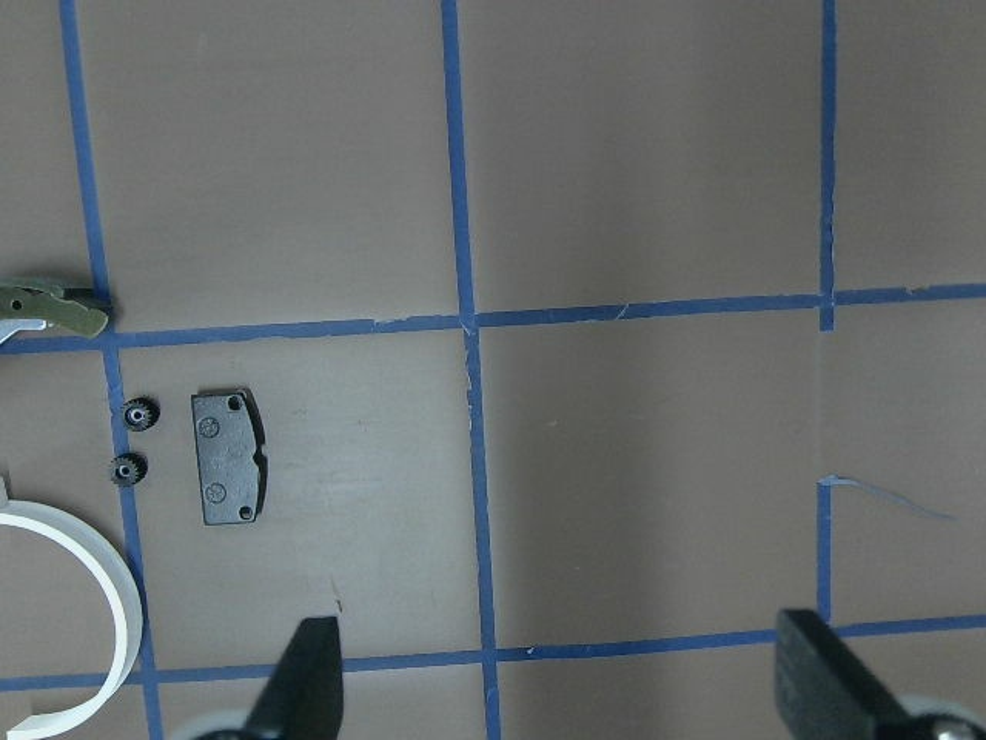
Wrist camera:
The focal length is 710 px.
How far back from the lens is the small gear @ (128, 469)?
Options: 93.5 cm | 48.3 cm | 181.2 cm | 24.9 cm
48.3 cm
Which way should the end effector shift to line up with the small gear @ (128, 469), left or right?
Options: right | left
left
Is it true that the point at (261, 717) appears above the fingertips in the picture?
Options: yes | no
no
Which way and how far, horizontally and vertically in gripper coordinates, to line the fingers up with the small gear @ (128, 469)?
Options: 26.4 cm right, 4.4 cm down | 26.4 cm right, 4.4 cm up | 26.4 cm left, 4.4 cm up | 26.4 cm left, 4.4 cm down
26.4 cm left, 4.4 cm down
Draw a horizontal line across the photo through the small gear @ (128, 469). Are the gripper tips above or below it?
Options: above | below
below
